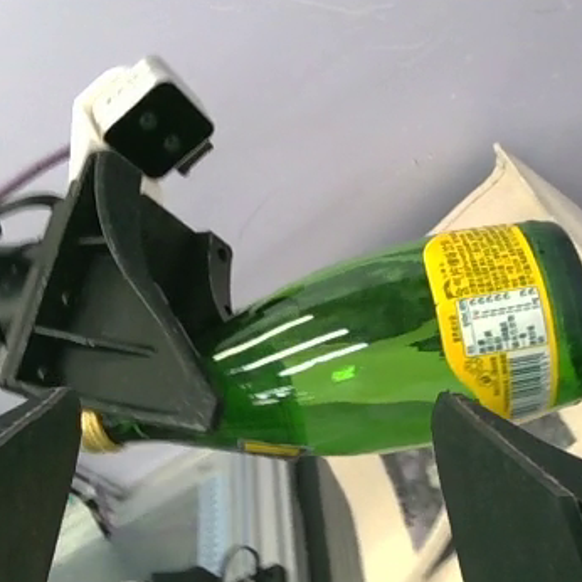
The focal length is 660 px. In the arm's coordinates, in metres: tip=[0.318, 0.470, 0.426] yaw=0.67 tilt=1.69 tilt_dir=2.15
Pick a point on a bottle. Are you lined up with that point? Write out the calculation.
Bottle: at (333, 367)
Going straight down, the gripper lands: below the picture
Gap right in the picture ~ 0.000 m
Gap up in the picture ~ 0.043 m
Picture right, in the arm's axes = (cos(yaw), sin(yaw)) = (cos(0.67), sin(0.67)) = (0.784, 0.621)
Picture up, in the arm's axes = (-sin(yaw), cos(yaw)) = (-0.621, 0.784)
Move = gap right * picture right + gap up * picture up = 0.000 * (0.784, 0.621) + 0.043 * (-0.621, 0.784) = (-0.027, 0.034) m
Goal = tip + move = (0.318, 0.470) + (-0.027, 0.034) = (0.291, 0.504) m
Distance to move = sqrt((-0.027)**2 + 0.034**2) = 0.043 m
Lined up (within 0.02 m)? 0.043 >= 0.02, so no
